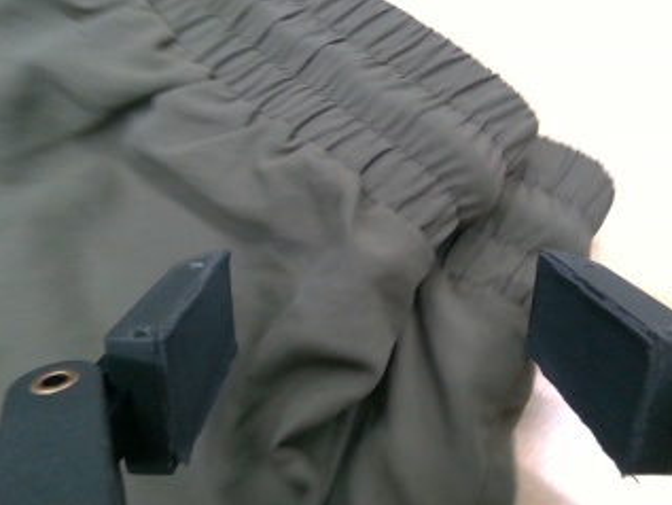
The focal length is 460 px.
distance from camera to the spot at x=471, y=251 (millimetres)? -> 115 millimetres.
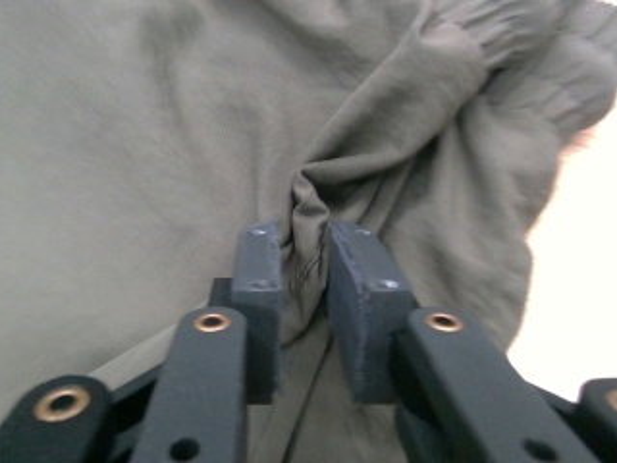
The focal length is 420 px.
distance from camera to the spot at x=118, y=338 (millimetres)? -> 104 millimetres.
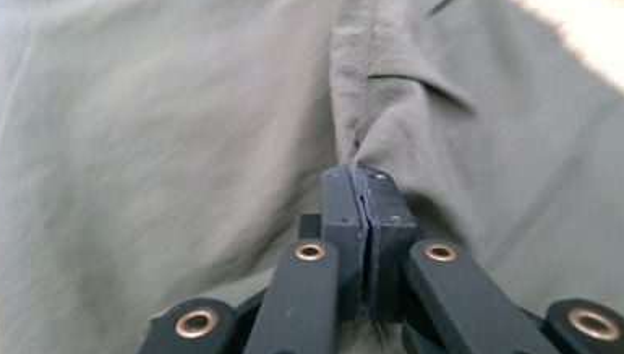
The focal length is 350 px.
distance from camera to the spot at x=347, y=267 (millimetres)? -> 82 millimetres.
